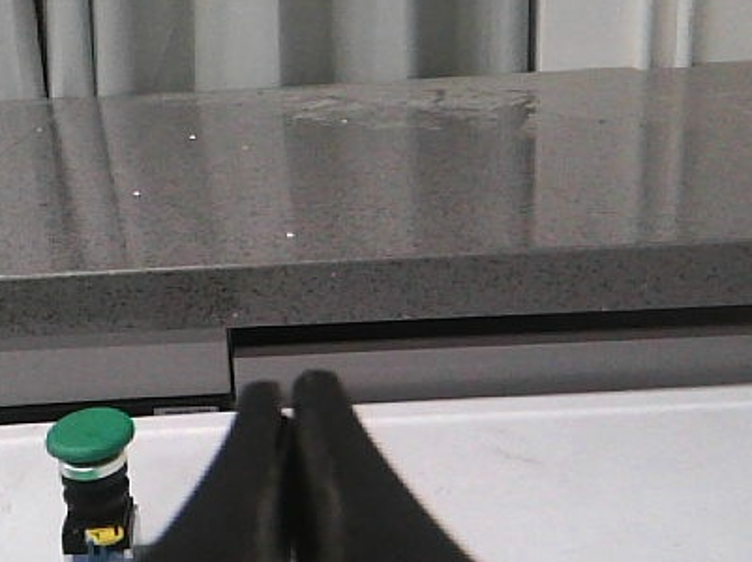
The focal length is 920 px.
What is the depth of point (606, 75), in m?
1.074
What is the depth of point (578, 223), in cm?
56.9
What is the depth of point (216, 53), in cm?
114.7
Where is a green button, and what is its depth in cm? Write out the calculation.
Position in the image: (92, 433)
Edge pixels: (47, 436), (132, 436)
Size in the image = 132 − 47 = 85 px
Actual size ≈ 3.6 cm
Distance from the camera = focal length × actual size ÷ size in the image = 920 × 3.6 ÷ 85 = 39.0 cm
